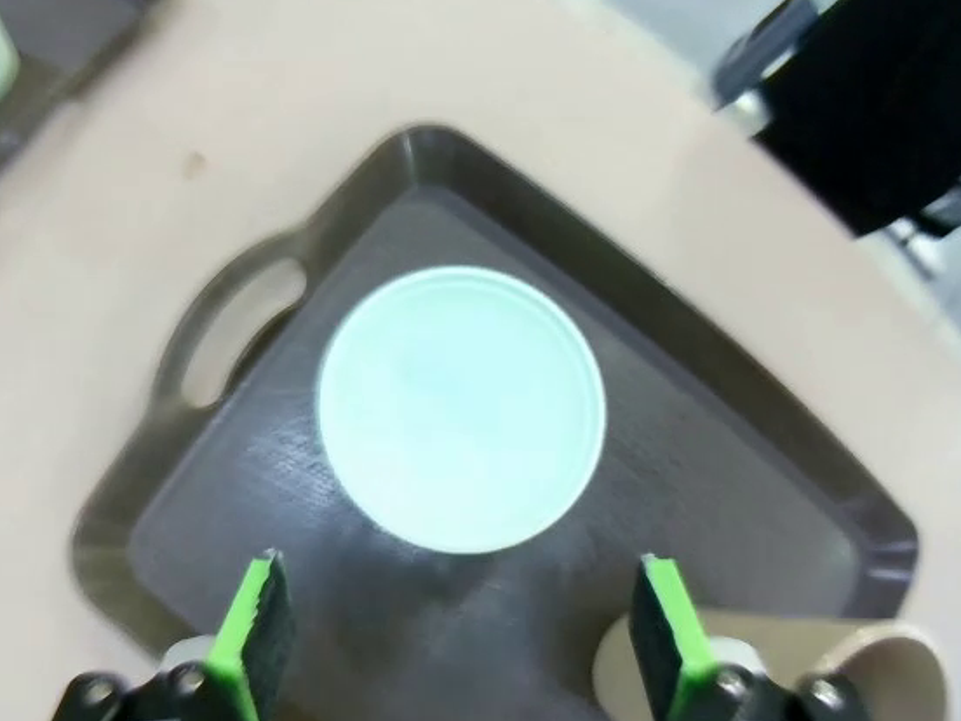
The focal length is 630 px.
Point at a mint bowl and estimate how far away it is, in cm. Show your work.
Position in the image: (458, 411)
Edges: (315, 410), (604, 410)
Size in the image = 604 - 315 = 289 px
Real size: about 11.4 cm
Depth = focal length * real size / size in the image = 630 * 11.4 / 289 = 24.9 cm
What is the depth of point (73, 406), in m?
0.28
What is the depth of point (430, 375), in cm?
24.8
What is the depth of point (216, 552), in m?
0.27
